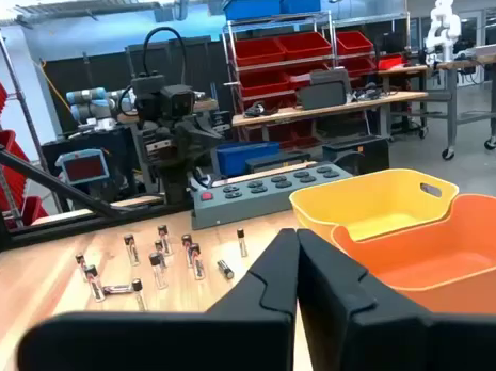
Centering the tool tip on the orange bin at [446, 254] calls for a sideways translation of 20.8 cm to the right.
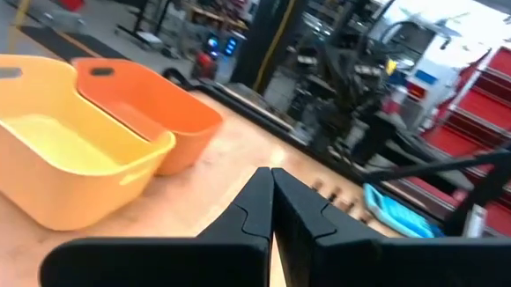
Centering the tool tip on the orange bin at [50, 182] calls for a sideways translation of 15.6 cm to the left.
